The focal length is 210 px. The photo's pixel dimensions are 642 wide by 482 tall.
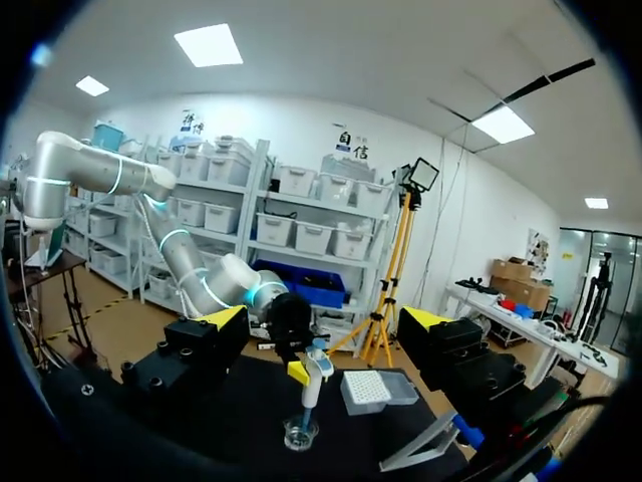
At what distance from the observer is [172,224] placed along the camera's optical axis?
453 mm

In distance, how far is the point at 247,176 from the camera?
1.897 meters

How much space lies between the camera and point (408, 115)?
6.784ft

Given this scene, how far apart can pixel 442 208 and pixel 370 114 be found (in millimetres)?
1442

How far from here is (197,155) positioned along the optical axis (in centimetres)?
154.0

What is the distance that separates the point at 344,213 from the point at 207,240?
1.477 m

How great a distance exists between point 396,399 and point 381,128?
8.220 ft

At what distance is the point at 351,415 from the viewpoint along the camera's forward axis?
395 millimetres

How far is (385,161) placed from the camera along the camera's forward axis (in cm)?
223.3

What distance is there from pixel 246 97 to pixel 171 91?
49.86 inches

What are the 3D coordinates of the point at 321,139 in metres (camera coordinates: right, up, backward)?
(-0.042, 1.043, -2.155)

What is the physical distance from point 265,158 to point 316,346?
1.645m

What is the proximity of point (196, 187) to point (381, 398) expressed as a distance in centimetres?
238.6

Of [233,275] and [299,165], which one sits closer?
[233,275]

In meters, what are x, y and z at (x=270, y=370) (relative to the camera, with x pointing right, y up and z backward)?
(-0.167, -0.413, -0.534)

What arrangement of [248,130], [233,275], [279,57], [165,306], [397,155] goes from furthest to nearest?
[397,155]
[248,130]
[165,306]
[279,57]
[233,275]

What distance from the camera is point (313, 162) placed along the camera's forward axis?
2163 mm

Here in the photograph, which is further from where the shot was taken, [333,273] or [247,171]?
[333,273]

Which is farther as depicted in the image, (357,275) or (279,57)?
(357,275)

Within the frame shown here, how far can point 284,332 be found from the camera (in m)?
0.316

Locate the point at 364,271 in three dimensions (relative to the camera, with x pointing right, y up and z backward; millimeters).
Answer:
(418, -394, -2204)

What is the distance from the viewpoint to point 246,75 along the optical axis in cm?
171.6

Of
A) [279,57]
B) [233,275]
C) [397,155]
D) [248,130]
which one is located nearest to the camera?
[233,275]
